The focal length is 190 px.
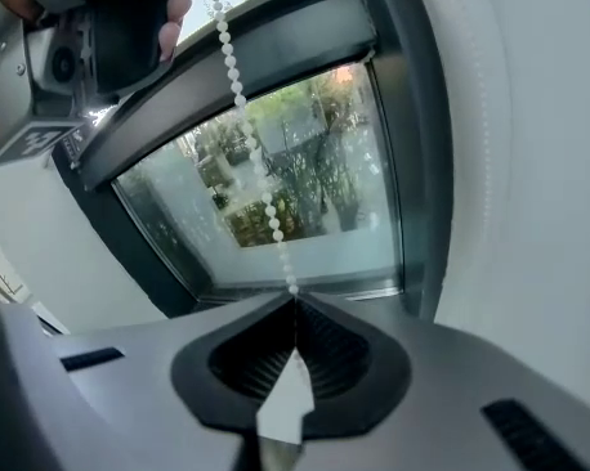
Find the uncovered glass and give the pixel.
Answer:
(296,182)

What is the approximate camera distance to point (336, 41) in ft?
0.472

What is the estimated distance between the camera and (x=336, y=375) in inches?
3.32

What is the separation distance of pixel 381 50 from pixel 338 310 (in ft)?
0.814

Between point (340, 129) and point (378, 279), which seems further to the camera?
point (378, 279)

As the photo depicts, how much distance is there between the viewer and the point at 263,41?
0.153 metres

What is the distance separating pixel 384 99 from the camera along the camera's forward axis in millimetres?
210

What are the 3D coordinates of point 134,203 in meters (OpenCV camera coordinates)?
(-0.514, -0.080, 0.516)

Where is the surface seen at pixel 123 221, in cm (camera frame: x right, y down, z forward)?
(-54.2, -1.9, 50.1)

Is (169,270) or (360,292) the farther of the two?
(169,270)

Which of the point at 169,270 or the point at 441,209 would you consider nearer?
the point at 441,209

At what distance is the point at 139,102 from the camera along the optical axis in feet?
0.700

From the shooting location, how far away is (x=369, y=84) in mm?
230

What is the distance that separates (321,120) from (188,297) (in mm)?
740

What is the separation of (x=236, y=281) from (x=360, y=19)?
0.771 metres

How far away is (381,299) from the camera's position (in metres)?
0.481

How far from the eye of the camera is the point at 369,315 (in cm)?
8.1

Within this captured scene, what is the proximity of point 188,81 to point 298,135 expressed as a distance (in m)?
0.206
